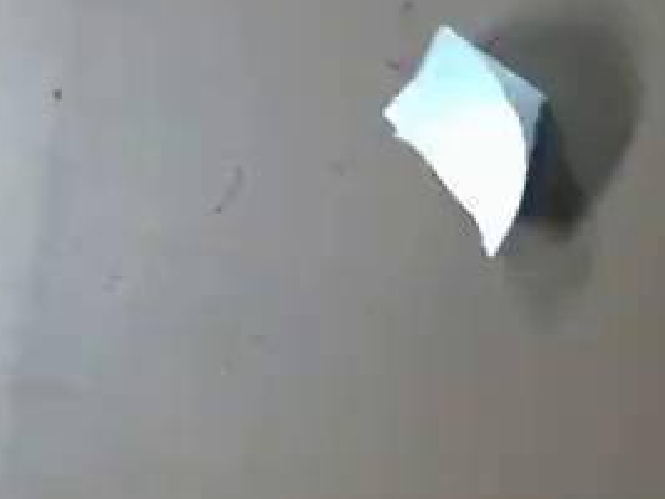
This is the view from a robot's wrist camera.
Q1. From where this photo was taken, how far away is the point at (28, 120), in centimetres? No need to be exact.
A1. 41 cm

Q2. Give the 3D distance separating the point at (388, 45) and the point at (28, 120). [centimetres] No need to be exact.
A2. 16 cm

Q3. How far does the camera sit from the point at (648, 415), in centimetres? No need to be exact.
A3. 35 cm

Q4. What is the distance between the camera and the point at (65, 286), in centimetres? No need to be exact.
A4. 41 cm

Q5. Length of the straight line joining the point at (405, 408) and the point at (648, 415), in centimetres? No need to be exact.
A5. 9 cm

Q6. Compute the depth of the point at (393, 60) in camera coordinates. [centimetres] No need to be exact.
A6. 36 cm

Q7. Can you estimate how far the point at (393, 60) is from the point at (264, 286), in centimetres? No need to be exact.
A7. 10 cm

